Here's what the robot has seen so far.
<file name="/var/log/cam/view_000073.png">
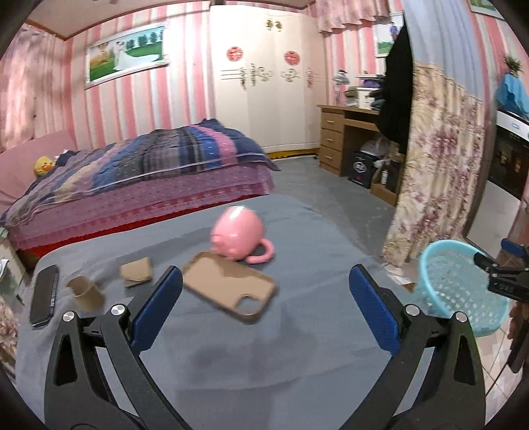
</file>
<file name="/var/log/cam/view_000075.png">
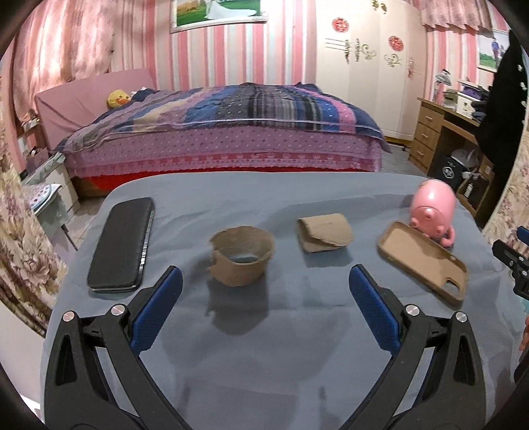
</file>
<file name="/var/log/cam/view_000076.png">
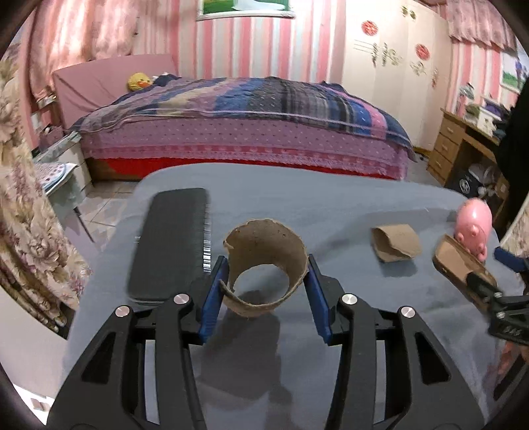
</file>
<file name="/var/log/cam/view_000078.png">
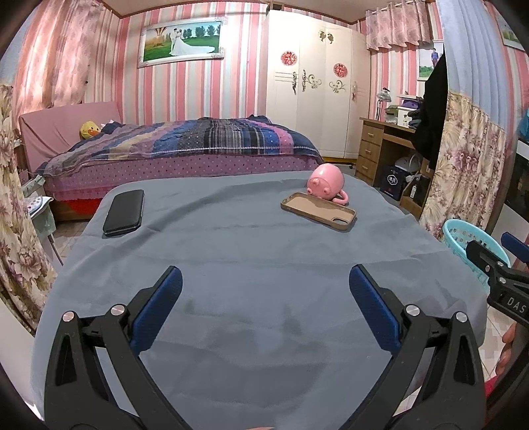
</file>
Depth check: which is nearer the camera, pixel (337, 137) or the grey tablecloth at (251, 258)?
The grey tablecloth at (251, 258)
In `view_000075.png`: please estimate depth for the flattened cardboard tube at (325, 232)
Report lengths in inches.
About 8.5 inches
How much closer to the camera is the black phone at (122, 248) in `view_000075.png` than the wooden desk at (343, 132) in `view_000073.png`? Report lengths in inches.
63.1 inches
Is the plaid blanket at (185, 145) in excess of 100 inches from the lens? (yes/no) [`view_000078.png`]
No
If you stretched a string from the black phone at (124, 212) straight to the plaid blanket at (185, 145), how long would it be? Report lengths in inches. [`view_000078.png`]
About 33.2 inches
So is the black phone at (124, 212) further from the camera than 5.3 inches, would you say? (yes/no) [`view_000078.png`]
Yes
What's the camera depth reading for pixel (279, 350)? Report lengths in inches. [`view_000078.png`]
About 6.4 inches
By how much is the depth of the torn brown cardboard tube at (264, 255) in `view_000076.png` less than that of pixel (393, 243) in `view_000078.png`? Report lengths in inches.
6.8 inches
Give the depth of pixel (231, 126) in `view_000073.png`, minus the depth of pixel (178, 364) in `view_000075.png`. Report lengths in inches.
84.1 inches
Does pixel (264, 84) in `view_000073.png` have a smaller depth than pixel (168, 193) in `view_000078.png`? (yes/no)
No
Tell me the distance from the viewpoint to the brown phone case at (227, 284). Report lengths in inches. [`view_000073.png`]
About 11.1 inches
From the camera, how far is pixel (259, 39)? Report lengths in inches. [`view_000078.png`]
About 89.3 inches
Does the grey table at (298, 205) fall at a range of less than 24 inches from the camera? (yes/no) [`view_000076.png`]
Yes
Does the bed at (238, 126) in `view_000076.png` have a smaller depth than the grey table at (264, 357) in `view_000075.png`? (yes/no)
No
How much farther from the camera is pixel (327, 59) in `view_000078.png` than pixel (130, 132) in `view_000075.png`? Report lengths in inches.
48.2 inches
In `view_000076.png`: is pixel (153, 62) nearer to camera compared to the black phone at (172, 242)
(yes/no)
No
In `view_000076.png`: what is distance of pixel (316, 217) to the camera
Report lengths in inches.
About 9.5 inches
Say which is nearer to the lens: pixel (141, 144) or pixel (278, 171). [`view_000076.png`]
Pixel (278, 171)
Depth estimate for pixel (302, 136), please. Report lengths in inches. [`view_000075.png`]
About 35.8 inches
